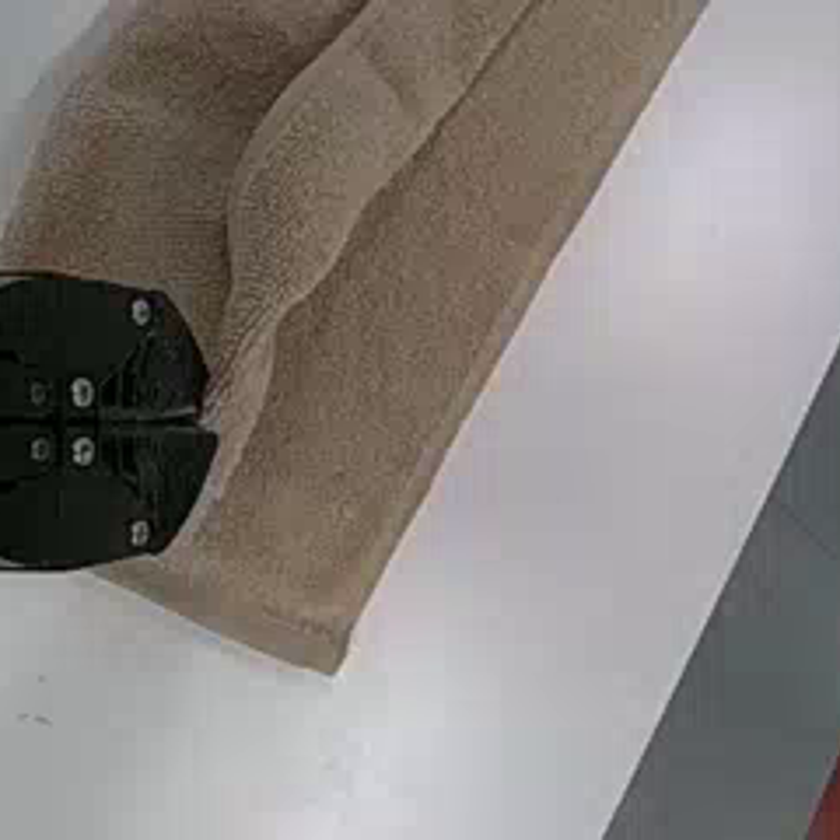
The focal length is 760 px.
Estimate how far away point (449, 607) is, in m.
0.327
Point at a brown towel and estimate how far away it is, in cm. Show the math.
Pixel: (428, 113)
Endpoints: (67, 100), (502, 341)
Span in pixels = sqrt((502 - 67)^2 + (341 - 100)^2) = 497 px
Actual span: about 17.9 cm
Distance from the camera = focal length * actual span / span in pixels = 760 * 17.9 / 497 = 27.4 cm
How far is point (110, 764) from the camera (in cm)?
26.5
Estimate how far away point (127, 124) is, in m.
0.251
